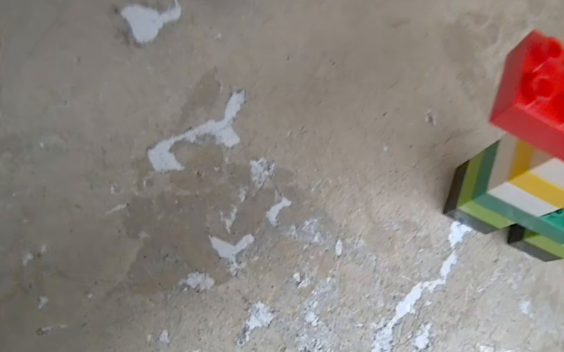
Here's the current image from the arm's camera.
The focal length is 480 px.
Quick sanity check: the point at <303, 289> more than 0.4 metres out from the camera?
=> No
